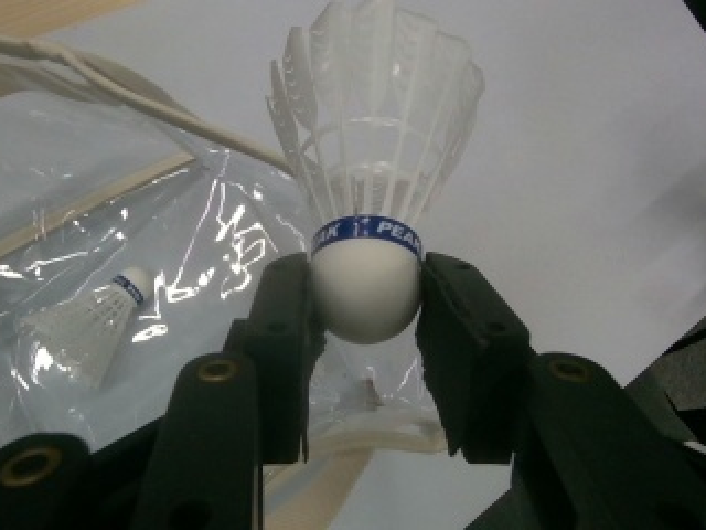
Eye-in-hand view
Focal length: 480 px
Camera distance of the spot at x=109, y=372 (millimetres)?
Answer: 321mm, roughly.
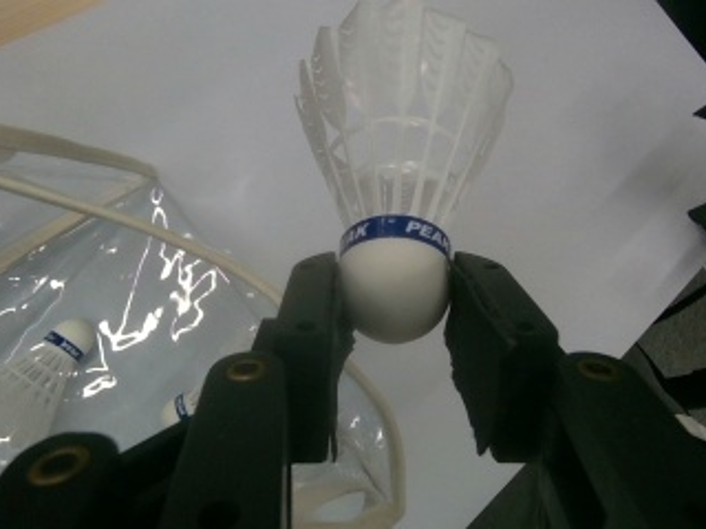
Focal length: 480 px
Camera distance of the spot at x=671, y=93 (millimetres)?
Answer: 512mm, roughly.
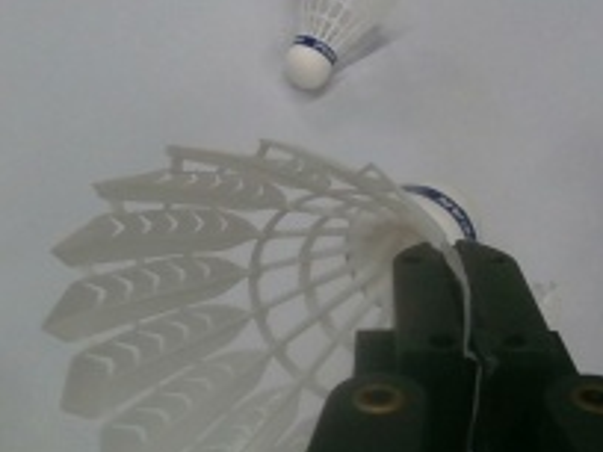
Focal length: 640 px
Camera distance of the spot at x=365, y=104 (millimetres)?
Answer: 379mm, roughly.
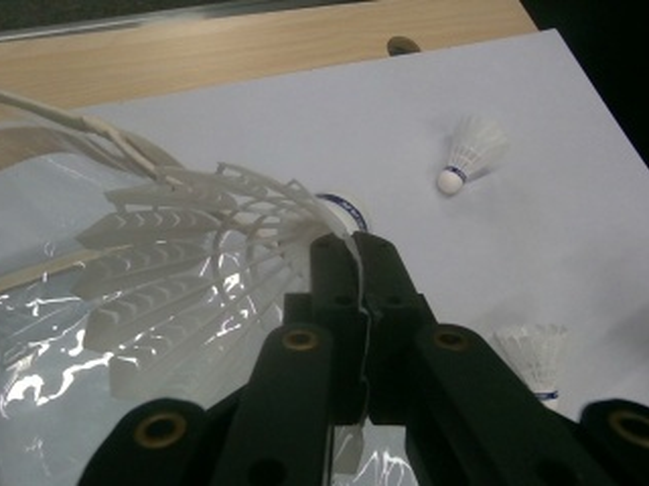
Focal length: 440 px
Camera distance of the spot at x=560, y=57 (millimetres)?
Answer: 619mm, roughly.
